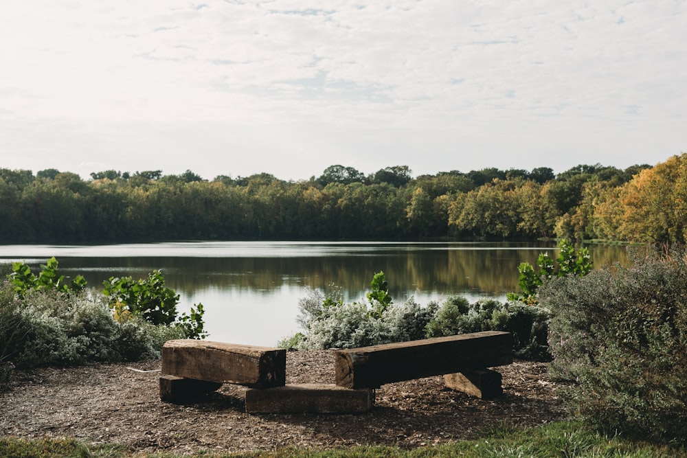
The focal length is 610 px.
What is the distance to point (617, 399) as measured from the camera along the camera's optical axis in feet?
13.9

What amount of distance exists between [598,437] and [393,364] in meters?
1.65

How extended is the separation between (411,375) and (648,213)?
50.7 m

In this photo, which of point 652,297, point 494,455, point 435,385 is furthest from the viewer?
point 435,385

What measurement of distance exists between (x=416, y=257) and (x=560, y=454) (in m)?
36.6

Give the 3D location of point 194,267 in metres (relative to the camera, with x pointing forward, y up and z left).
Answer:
(32.28, -2.05, 7.97)

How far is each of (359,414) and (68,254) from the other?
4452 centimetres

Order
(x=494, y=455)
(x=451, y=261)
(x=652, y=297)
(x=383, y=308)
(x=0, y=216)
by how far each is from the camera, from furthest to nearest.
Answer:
(x=0, y=216) > (x=451, y=261) > (x=383, y=308) > (x=652, y=297) > (x=494, y=455)

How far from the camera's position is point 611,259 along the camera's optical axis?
3569 centimetres

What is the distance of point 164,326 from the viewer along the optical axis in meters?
10.2

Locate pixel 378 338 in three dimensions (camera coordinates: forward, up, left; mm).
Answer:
(8844, -1596, -507)

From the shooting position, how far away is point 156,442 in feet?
14.8

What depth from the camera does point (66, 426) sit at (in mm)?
4891

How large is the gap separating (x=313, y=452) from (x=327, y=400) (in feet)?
2.98

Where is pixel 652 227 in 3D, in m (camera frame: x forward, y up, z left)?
(48.38, 0.11, -24.73)

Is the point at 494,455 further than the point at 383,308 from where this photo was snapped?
No

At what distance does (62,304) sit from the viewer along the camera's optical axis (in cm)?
874

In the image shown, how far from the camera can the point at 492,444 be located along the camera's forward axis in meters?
4.25

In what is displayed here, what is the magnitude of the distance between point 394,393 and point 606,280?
2.20 m

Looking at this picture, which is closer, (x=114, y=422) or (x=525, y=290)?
(x=114, y=422)

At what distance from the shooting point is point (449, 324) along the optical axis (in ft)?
27.7

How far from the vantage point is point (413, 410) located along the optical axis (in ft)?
17.4

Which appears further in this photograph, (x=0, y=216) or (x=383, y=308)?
(x=0, y=216)
